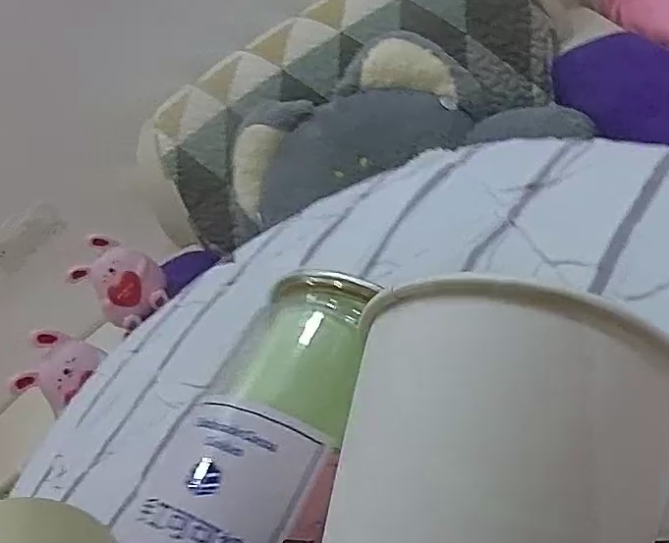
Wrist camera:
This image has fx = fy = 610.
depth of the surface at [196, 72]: 1.101 m
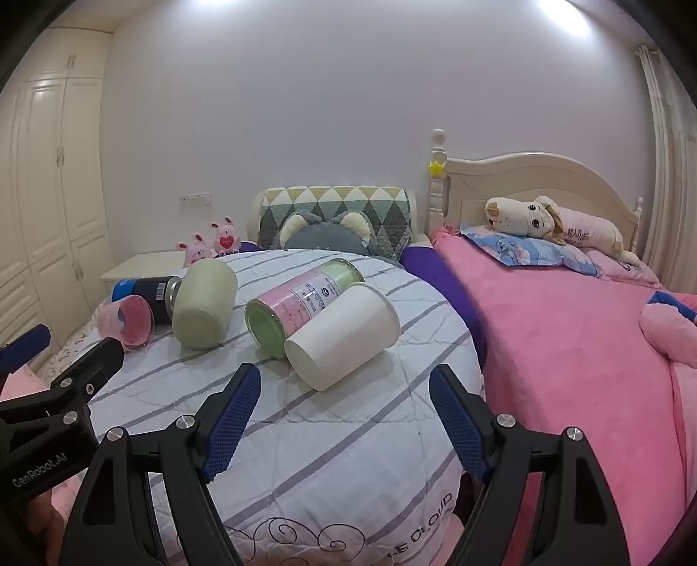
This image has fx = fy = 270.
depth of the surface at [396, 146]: 1.081 m
